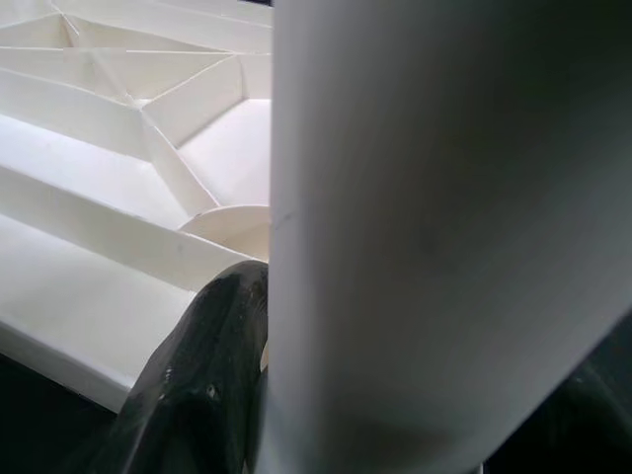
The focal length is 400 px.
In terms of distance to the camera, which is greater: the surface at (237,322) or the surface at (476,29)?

The surface at (237,322)

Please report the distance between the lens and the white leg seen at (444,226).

5.1 centimeters

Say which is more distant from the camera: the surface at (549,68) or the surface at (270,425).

The surface at (270,425)

